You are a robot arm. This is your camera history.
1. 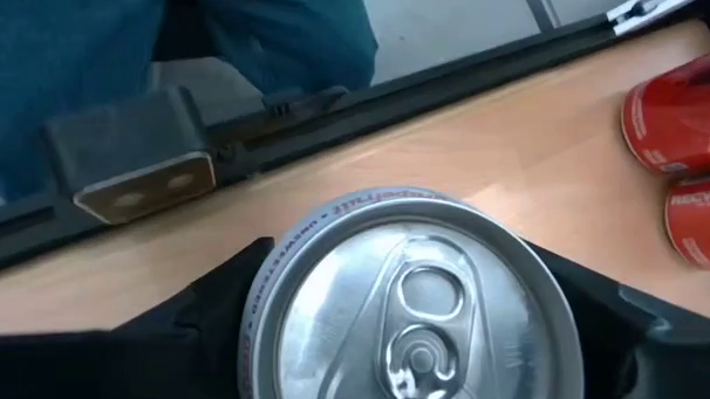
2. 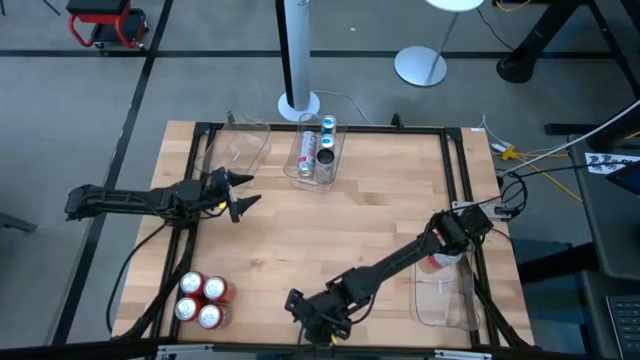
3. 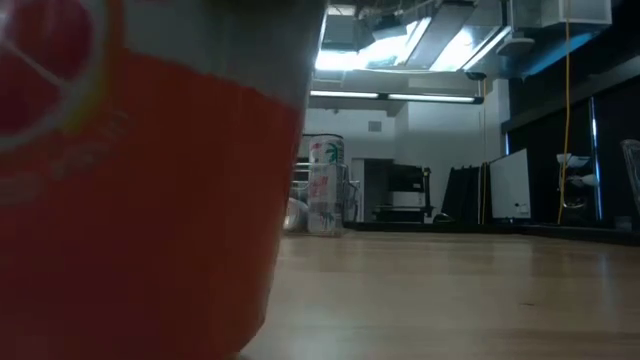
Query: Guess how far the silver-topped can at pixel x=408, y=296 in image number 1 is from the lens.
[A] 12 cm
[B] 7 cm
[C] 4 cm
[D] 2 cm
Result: B
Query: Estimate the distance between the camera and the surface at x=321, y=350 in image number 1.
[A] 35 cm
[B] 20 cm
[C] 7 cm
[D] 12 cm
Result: C
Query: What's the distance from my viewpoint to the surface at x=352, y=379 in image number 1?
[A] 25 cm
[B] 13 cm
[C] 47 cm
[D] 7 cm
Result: D
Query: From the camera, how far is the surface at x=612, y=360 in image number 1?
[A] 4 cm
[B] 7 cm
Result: B
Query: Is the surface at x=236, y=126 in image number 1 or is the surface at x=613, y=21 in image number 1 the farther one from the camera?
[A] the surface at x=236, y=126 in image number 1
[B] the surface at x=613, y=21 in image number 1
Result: B
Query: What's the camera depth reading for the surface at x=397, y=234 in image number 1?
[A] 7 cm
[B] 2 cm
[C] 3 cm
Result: A
